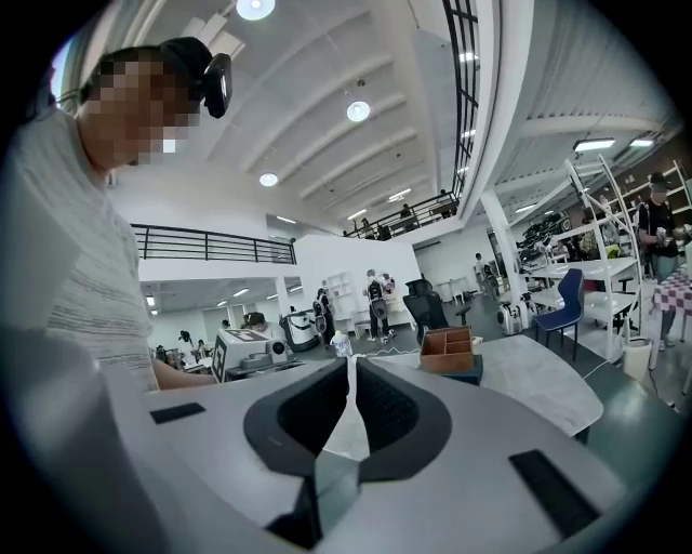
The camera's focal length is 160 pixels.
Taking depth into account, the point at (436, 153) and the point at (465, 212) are 1.97 m apart.
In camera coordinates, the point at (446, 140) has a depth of 3.32 m.
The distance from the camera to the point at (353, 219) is 6.54 m.
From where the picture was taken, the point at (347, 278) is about 4.50 m away.
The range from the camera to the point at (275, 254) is 4.80 m.
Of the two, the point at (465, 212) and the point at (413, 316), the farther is the point at (465, 212).
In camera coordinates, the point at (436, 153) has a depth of 3.79 m.
